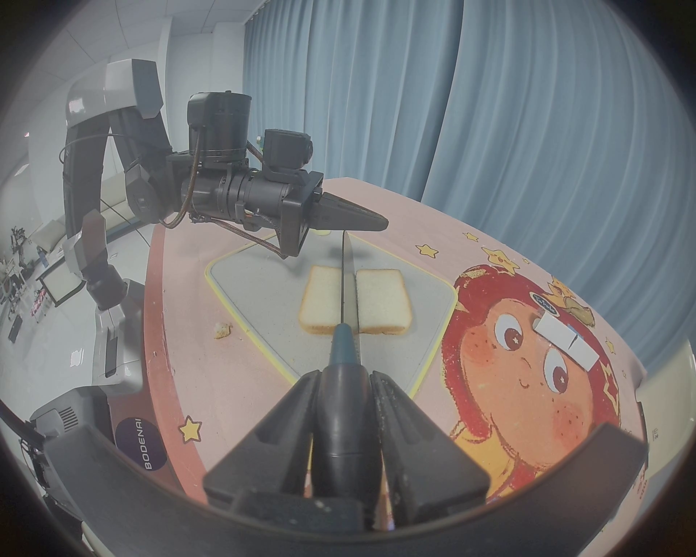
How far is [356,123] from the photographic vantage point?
3.324 feet

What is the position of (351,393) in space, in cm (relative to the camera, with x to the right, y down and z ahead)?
(0.2, 4.4, 6.4)

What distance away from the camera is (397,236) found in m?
0.306

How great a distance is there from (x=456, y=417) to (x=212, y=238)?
1.219ft

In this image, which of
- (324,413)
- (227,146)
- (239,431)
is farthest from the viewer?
(227,146)

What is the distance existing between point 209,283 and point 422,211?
441 millimetres

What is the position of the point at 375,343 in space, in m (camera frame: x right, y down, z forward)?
(0.024, 0.055, 0.153)

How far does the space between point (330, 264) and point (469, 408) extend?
202 mm

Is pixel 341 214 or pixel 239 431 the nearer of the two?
pixel 239 431

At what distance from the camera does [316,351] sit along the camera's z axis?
0.143m

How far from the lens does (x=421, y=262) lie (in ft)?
0.837

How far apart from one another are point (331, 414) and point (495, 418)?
0.150m

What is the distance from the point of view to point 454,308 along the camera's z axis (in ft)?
0.639

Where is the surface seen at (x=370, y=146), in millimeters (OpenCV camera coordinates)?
(143, -811, 1010)

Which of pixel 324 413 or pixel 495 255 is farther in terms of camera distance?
pixel 495 255

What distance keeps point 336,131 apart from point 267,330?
4.814ft

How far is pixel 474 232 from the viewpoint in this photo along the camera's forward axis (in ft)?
1.229

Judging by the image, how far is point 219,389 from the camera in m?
0.110

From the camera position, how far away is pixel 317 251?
0.245 metres

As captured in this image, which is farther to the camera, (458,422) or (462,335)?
(462,335)

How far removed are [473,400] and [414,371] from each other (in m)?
0.058

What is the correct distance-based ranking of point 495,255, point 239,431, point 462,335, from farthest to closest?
point 495,255 > point 462,335 > point 239,431

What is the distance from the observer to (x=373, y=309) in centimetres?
16.7
